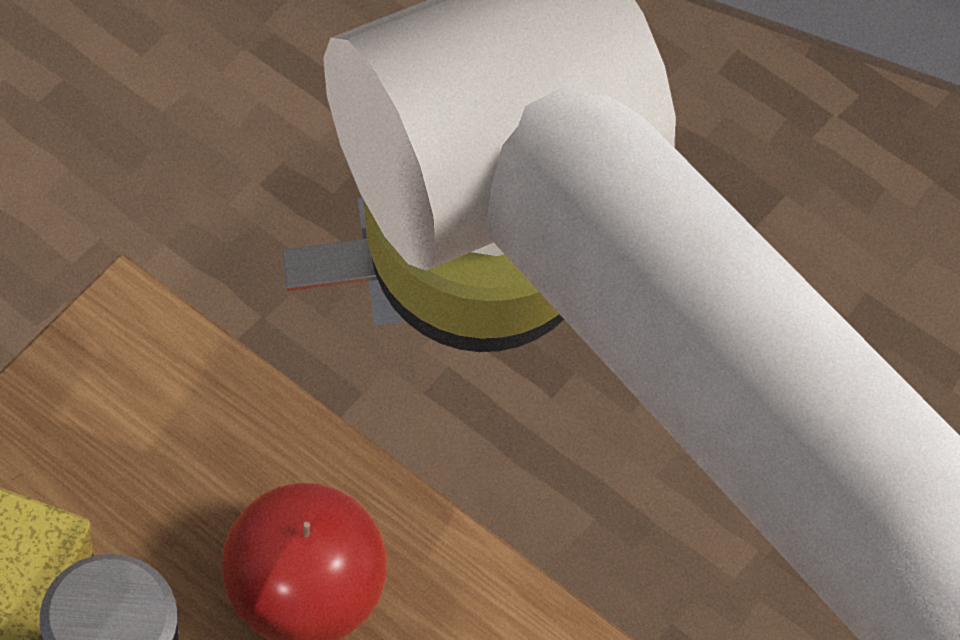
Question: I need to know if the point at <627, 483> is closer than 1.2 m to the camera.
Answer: no

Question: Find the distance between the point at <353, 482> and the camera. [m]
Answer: approximately 1.27 m

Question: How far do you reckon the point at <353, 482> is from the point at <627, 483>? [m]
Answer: approximately 0.91 m

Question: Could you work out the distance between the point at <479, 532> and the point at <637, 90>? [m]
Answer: approximately 0.61 m

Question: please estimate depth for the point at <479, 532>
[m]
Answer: approximately 1.26 m

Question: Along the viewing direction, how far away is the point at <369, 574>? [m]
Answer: approximately 1.19 m

